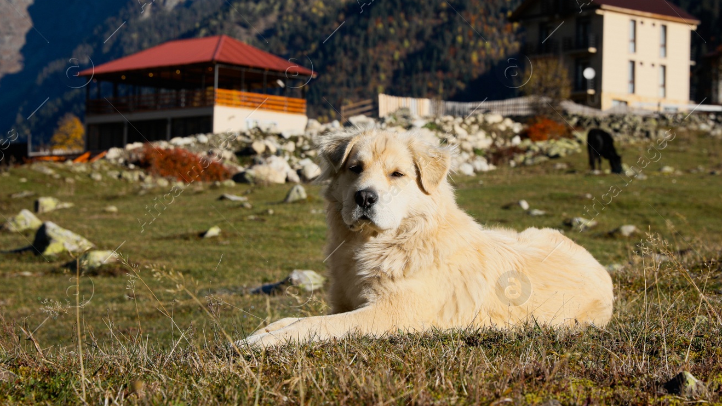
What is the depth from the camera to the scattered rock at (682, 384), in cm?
314.5
